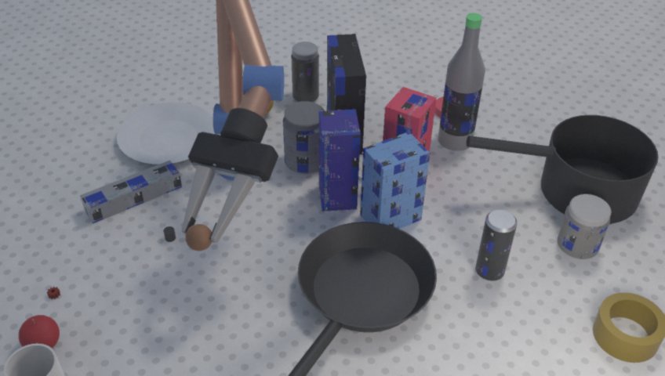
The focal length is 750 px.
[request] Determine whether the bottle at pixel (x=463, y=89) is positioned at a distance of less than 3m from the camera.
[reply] yes
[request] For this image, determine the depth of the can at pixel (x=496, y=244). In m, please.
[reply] 1.27m
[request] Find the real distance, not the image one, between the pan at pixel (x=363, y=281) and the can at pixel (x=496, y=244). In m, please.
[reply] 0.24m
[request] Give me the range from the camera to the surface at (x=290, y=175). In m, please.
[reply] 1.54m
